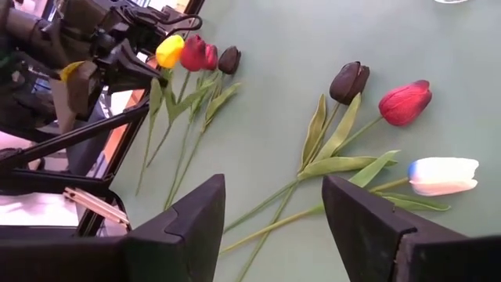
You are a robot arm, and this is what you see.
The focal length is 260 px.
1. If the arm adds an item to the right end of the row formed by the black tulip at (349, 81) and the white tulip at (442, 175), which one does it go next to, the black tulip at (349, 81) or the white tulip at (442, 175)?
the white tulip
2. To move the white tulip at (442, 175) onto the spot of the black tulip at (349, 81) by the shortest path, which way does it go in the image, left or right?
left
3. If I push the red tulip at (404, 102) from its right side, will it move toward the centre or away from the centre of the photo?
toward the centre
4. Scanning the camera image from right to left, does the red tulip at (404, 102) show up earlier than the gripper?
yes
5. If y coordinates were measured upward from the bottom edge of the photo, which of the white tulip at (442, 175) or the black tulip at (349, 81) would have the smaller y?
the white tulip
